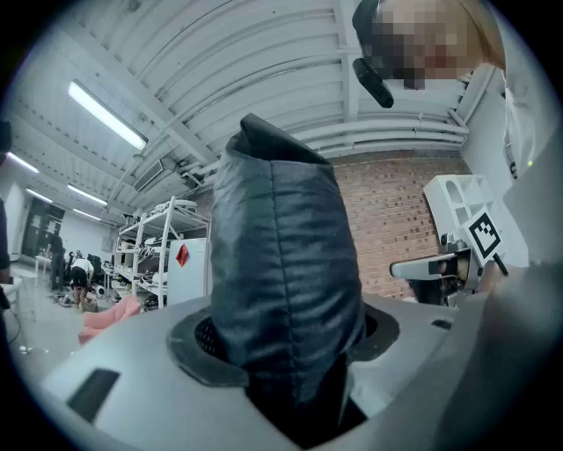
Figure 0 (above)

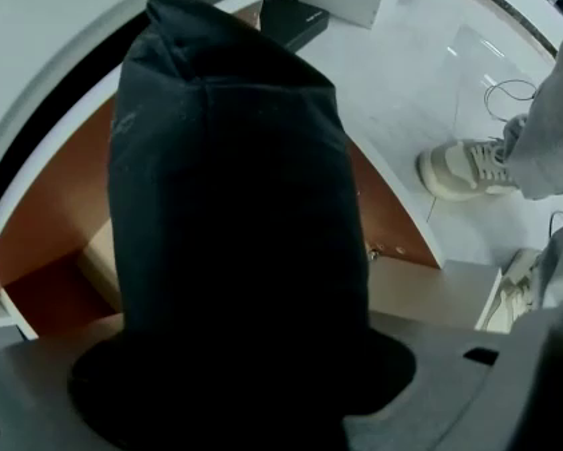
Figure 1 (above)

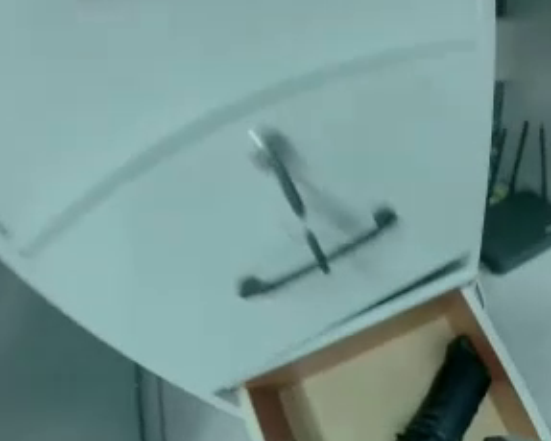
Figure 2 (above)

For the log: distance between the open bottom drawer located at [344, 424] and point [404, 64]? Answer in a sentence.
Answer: The distance is about 41 centimetres.
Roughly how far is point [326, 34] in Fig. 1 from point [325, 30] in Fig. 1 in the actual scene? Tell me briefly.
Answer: ~2 centimetres
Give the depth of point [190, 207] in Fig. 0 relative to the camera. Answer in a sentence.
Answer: I'd say 141 centimetres.
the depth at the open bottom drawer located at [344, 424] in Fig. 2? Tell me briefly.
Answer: 32 centimetres.
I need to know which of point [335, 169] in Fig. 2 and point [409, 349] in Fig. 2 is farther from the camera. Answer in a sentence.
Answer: Point [409, 349] in Fig. 2, it's more distant.
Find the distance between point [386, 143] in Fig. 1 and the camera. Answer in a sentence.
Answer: The camera is 37 centimetres from point [386, 143] in Fig. 1.
